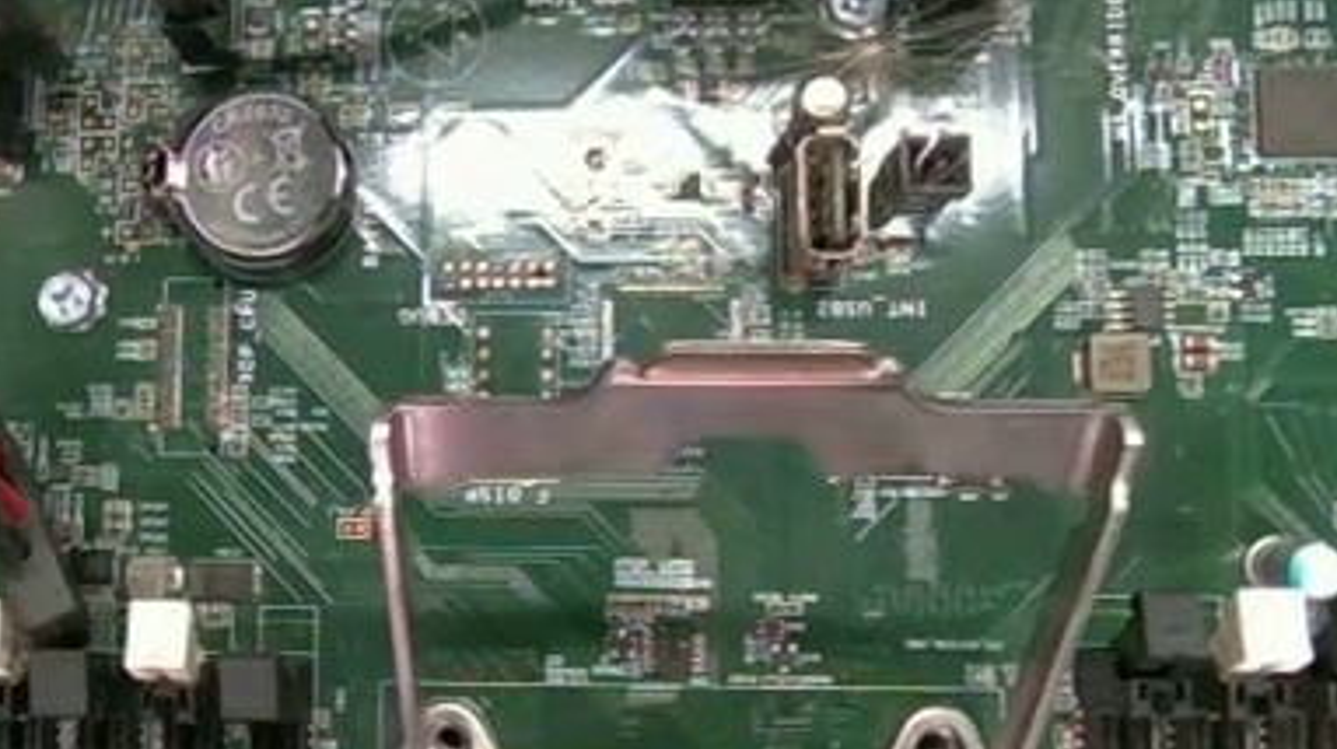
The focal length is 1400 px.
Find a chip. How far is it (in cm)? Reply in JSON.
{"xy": [1303, 103], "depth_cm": 16.1}
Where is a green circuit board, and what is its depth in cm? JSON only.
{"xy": [1219, 145], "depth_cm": 16.2}
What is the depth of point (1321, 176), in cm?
16.1
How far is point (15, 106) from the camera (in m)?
0.170
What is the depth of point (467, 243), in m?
0.167
